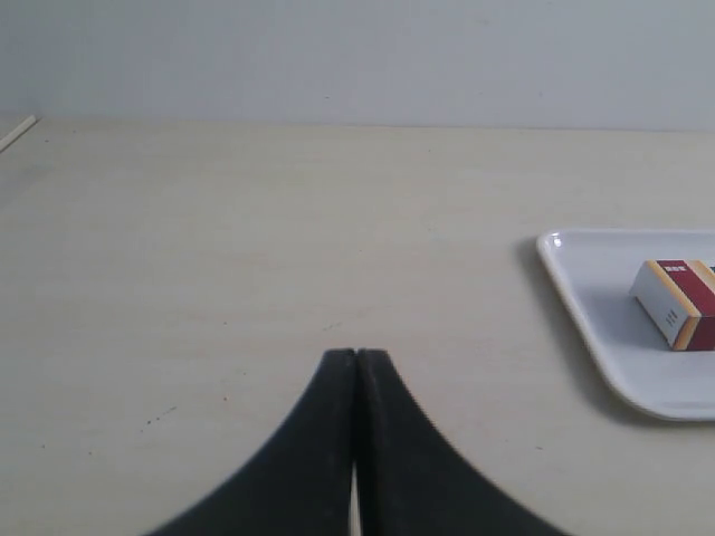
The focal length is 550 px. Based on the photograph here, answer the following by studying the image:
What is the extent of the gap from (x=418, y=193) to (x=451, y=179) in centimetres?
4.8

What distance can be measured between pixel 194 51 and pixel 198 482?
0.485 metres

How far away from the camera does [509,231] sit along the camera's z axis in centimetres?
48.5

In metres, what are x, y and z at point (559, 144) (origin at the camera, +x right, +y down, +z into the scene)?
(0.235, -0.114, 0.639)

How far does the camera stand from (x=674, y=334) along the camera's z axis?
0.361m

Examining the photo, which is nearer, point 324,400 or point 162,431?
point 324,400

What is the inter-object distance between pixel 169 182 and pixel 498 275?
32.7cm

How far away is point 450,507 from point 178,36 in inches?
25.07

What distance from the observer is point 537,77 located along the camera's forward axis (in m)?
0.640

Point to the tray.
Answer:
[581, 297]

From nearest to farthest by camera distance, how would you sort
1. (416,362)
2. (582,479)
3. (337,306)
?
(582,479) → (416,362) → (337,306)

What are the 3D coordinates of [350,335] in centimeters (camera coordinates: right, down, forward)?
(-0.4, 6.3, 37.4)

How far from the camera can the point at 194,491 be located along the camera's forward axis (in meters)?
0.280

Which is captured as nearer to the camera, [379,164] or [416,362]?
[416,362]

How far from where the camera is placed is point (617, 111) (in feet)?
2.179

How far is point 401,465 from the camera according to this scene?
0.241 ft

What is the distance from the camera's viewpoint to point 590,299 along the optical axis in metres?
0.408

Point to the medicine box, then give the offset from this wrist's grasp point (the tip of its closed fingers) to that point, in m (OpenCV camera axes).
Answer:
[676, 302], offset (0.206, 0.006, 0.240)

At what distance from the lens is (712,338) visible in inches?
14.14
